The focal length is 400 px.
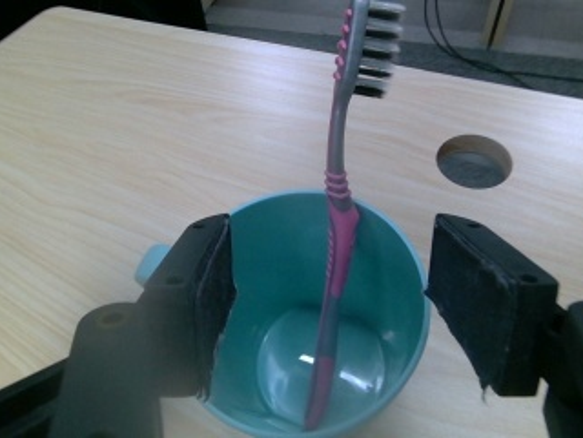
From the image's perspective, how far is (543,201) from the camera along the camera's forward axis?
0.820 ft

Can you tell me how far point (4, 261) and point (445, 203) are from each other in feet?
1.035

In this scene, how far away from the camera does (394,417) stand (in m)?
0.196

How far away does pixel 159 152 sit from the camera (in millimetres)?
329

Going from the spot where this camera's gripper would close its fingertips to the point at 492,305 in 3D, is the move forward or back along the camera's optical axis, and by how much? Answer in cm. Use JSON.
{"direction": "back", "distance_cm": 3.8}

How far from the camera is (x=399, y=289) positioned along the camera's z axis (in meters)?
0.157

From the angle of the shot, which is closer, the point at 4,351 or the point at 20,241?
the point at 4,351

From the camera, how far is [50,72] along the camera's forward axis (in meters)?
0.427

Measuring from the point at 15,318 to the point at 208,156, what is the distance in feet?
0.568

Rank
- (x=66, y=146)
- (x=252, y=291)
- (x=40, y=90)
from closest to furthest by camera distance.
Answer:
(x=252, y=291) < (x=66, y=146) < (x=40, y=90)

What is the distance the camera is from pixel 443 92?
0.319 meters

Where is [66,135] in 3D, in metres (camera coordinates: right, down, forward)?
(-0.204, -0.075, 0.361)

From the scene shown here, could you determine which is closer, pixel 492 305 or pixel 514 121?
pixel 492 305

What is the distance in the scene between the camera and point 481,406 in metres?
0.193

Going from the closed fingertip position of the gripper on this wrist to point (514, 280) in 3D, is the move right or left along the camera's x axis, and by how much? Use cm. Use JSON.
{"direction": "right", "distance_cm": 2.9}

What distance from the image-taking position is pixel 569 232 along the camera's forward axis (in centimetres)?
23.5

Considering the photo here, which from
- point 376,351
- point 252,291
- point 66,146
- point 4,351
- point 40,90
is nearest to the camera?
point 252,291

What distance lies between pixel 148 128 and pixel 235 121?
79mm

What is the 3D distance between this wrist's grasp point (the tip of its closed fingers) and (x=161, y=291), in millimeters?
53

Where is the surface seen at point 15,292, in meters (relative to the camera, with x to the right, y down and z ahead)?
(-0.190, 0.051, 0.273)

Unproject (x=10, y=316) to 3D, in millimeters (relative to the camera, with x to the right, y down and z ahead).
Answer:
(-186, 65, 263)

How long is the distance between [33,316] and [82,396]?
0.256 meters

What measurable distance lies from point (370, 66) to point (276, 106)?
0.224 meters

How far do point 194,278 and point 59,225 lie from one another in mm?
275

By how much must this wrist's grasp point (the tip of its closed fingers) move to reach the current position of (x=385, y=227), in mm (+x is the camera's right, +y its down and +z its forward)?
(24, -3, 31)

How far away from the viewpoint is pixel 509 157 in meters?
0.274
